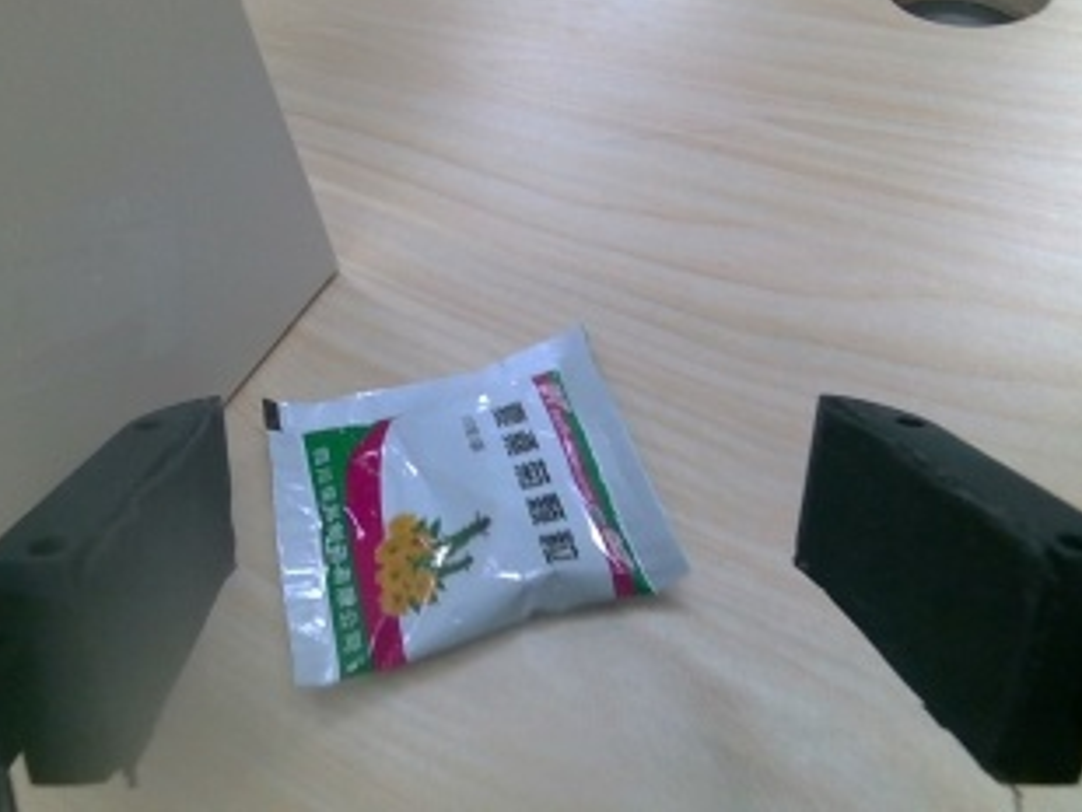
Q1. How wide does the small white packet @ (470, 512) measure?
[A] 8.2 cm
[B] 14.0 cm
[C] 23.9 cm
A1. [A] 8.2 cm

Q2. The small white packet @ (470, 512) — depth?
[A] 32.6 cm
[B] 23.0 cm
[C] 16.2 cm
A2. [C] 16.2 cm

